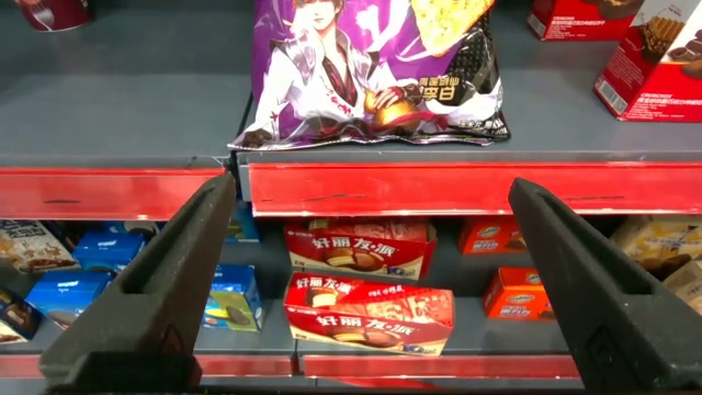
Camera-to-point at (446, 309) range?
47.5cm.
I'm wondering how far the point at (556, 15) is from the point at (46, 35).
53.0cm.
Would the point at (46, 35) be more than 90cm from the camera in this shot?
No.
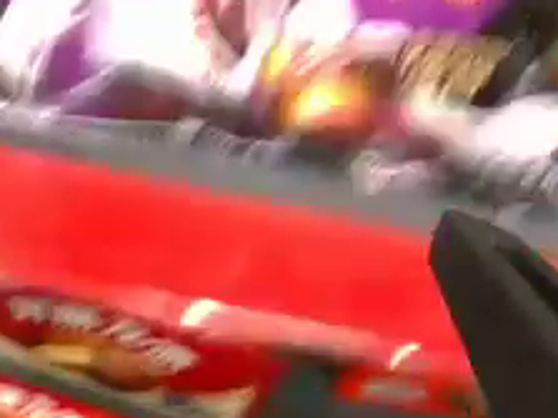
Camera-to-point at (369, 294) range?
25.6cm.
I'm wondering how far the point at (499, 148) is from the point at (369, 294).
5.4cm.
Would the point at (464, 76) be more than 50cm from the camera in this shot?
No.
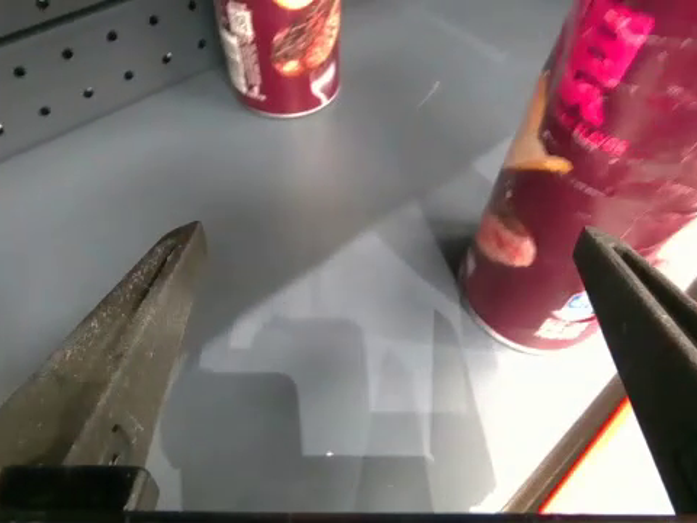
Camera-to-point at (503, 330) range?
18.4cm.
I'm wondering how far the point at (193, 131) is from the point at (696, 176).
22.6cm.
Would the point at (92, 419) be more than 17cm from the camera in this shot?
No.
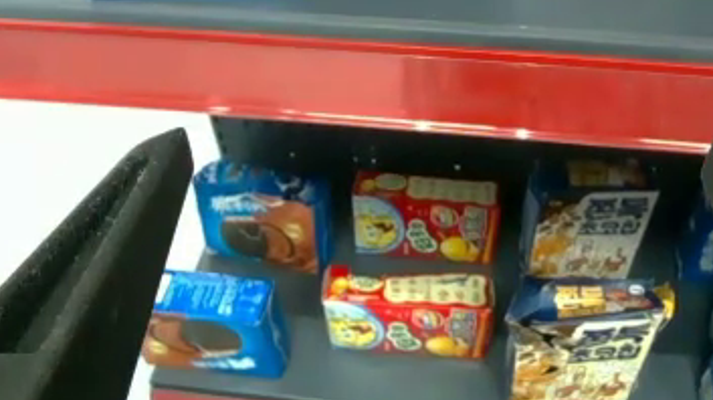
Camera-to-point at (267, 156) range?
72.0cm.
I'm wondering how far the point at (85, 372) is from the point at (409, 116).
25.6cm.
Would the point at (546, 227) be more than 100cm from the camera in this shot?
No.
